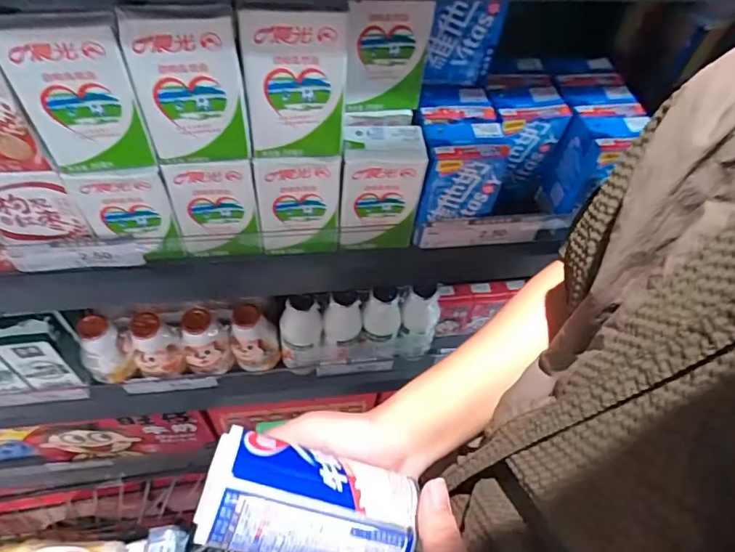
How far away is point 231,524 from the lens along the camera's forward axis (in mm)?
278

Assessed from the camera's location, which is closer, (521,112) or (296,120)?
(296,120)

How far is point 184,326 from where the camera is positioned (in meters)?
0.603

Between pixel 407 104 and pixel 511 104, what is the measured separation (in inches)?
3.63

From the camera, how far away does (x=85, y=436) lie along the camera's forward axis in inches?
31.44

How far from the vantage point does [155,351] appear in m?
0.618

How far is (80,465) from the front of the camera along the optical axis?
879 millimetres

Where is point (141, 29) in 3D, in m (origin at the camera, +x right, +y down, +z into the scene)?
(-0.126, -0.137, 0.289)

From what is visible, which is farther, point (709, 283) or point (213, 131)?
point (213, 131)

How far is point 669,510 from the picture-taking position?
19.7 centimetres

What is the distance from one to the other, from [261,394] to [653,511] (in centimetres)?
54.1

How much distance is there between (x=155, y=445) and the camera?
33.23 inches

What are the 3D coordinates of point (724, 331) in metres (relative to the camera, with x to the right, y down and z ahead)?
(0.141, 0.022, 0.206)

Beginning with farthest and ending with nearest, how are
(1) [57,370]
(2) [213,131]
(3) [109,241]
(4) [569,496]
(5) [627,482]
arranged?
(1) [57,370], (3) [109,241], (2) [213,131], (4) [569,496], (5) [627,482]

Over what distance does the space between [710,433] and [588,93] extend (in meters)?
0.348

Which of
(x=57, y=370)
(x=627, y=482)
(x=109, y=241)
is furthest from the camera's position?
(x=57, y=370)

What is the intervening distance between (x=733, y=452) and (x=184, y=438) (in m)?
0.800

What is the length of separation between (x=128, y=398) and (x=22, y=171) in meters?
0.384

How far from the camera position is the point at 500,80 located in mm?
456

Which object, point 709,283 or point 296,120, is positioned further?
point 296,120

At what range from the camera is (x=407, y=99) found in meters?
0.415

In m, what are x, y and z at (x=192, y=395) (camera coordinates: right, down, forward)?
(-0.226, 0.154, 0.672)

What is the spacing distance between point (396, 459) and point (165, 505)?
571 mm
